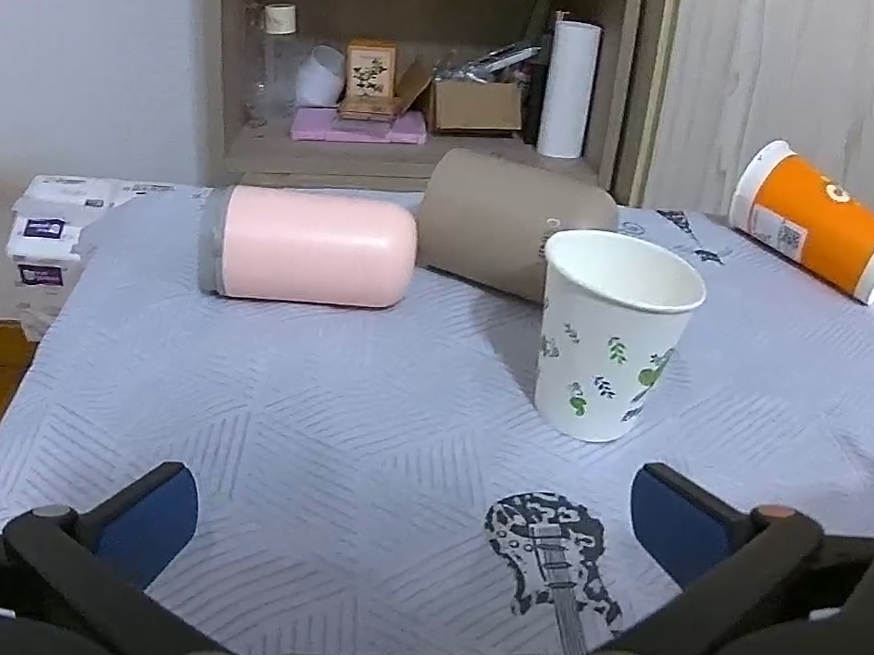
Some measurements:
### To reach where the orange cup seen at <820, 221> sits, must the white paper cup seen at <612, 335> move closer to the camera or farther from the camera?
Farther.

### Compared to the pink cup seen at <311, 247>, does the orange cup seen at <820, 221> lie to the left or the right in this wrist-camera image?
Right.

### In this wrist photo, which way must the white paper cup seen at <612, 335> be shifted sideways to sit at the horizontal centre?
Left.

### With an aperture of 4 inches, is the gripper wide enough for the pink cup seen at <311, 247>?
Yes.

### Looking at the picture, would you say the brown cup seen at <510, 224> is left or right of the orange cup seen at <820, 221>?
Left.

### On the screen, to get to the orange cup seen at <820, 221>, which vertical direction does the white paper cup seen at <612, 335> need to take?
Up.

